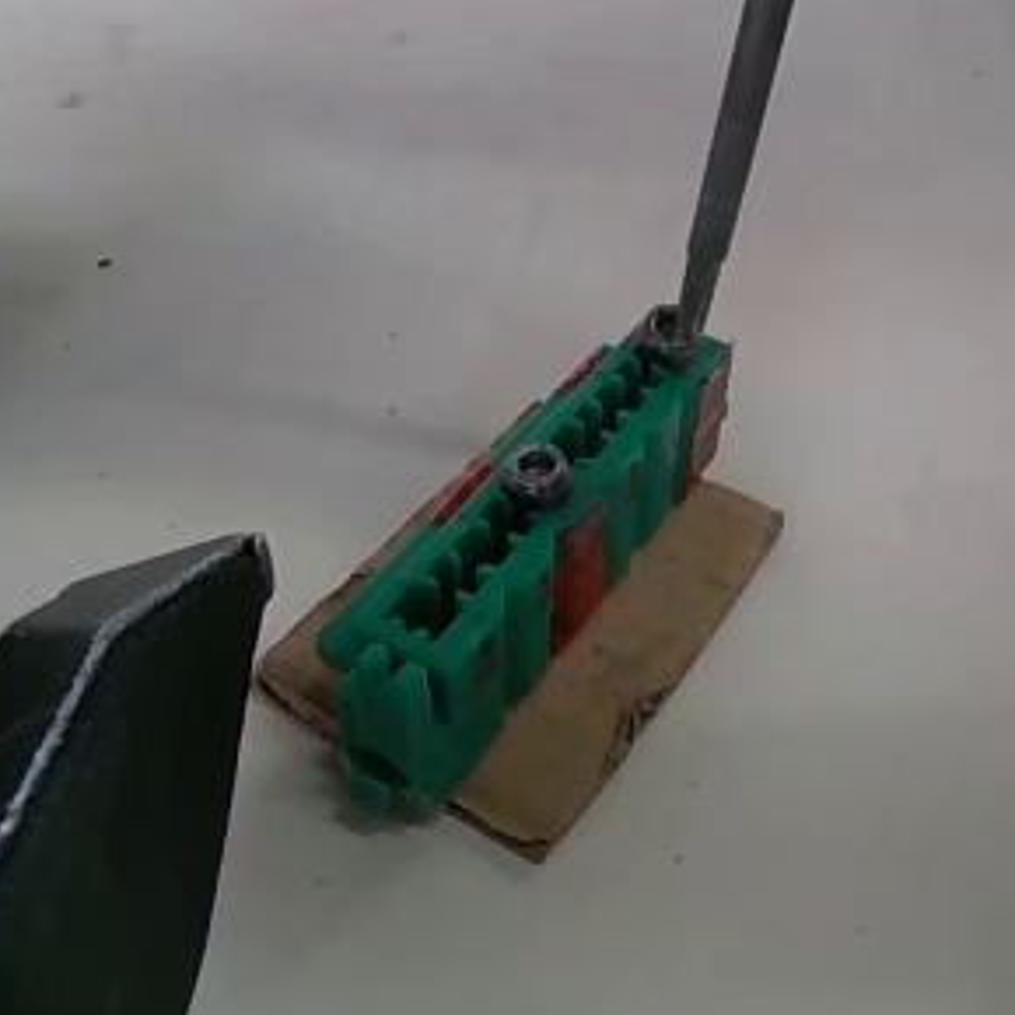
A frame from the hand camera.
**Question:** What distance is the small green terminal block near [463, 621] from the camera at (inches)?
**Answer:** Approximately 3.9 in.

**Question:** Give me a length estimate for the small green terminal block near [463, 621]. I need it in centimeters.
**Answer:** Approximately 4.4 cm.

